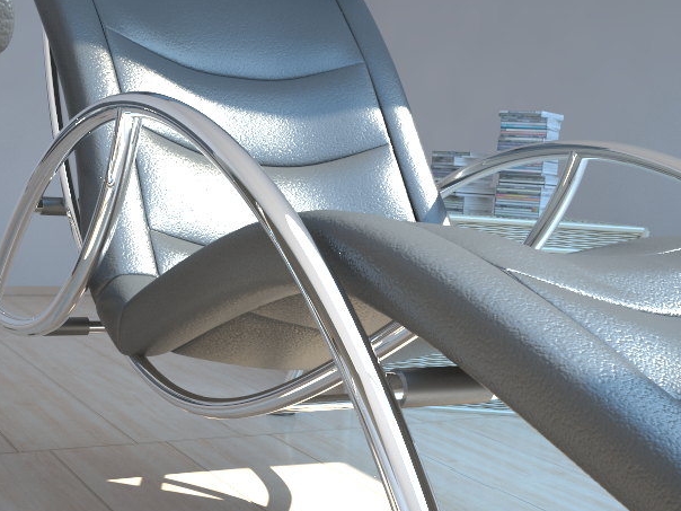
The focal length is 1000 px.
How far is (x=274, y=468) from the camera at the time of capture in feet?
6.50

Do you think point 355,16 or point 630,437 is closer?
point 630,437

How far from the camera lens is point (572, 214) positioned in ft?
11.9

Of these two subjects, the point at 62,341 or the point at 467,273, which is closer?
the point at 467,273

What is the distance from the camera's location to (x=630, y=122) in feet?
11.2

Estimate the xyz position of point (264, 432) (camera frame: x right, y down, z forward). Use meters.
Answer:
(-0.17, 0.40, 2.25)

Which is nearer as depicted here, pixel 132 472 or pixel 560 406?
pixel 560 406

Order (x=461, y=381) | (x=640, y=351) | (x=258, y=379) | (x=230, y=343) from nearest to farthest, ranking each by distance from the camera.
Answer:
(x=640, y=351)
(x=461, y=381)
(x=230, y=343)
(x=258, y=379)

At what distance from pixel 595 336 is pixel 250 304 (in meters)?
0.45

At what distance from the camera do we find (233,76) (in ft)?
6.05

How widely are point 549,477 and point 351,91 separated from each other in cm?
89

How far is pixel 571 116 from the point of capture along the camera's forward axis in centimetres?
366

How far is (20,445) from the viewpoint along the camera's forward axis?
1997 millimetres

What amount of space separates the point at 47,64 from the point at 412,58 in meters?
2.91

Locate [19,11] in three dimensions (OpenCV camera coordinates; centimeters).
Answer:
(-133, -101, 408)

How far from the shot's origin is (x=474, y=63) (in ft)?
13.5

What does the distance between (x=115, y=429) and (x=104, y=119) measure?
1068mm

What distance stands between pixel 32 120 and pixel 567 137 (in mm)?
2175

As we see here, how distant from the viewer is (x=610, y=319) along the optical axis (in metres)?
0.78

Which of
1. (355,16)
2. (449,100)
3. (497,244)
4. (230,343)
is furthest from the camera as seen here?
(449,100)

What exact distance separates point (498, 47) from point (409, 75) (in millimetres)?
589

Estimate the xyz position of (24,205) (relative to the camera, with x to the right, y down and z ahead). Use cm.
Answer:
(-52, -8, 162)

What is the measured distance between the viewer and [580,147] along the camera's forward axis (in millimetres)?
1615
